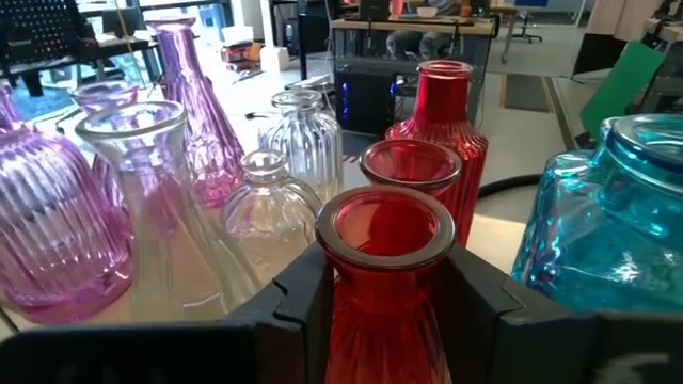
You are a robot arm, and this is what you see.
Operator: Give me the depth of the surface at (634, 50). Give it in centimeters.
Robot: about 276 centimeters
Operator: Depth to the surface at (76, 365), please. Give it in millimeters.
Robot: about 35 millimeters
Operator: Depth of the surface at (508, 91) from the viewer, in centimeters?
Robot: about 393 centimeters
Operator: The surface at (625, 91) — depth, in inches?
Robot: about 105 inches
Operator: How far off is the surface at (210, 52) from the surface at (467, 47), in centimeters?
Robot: about 346 centimeters
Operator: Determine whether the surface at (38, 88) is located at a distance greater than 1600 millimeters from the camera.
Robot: yes
